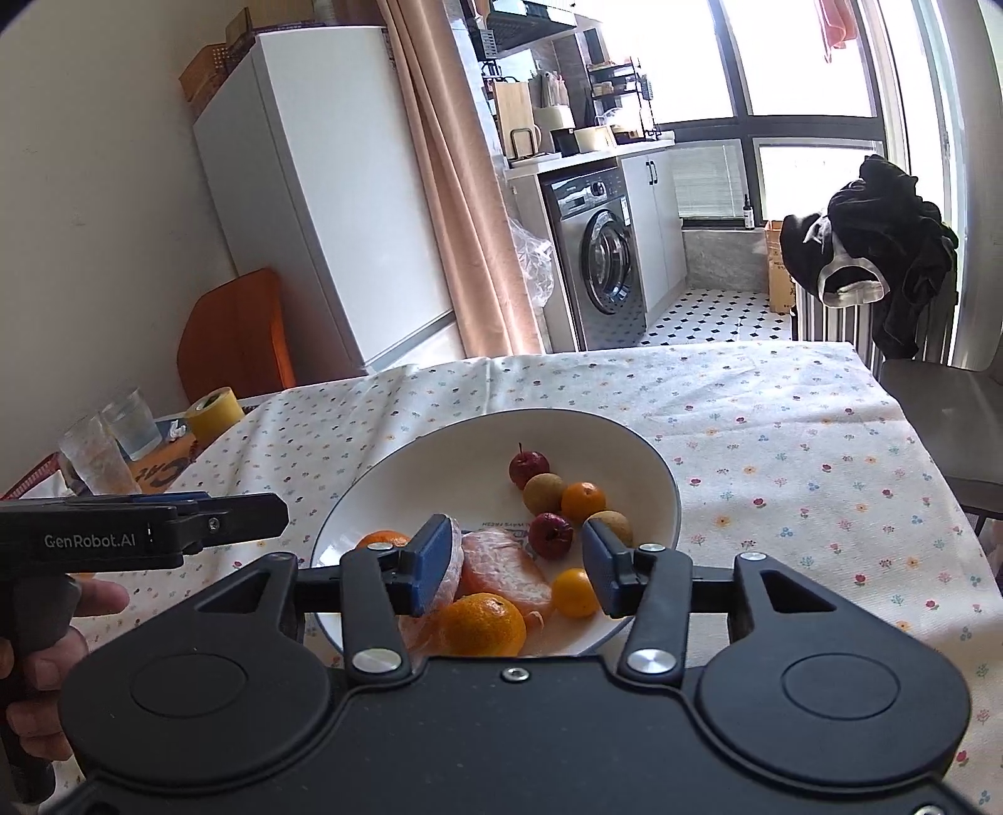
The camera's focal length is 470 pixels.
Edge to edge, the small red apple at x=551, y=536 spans 25 mm.
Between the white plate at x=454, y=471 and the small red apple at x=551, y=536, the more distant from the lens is the white plate.
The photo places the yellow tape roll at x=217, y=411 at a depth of 528 mm.
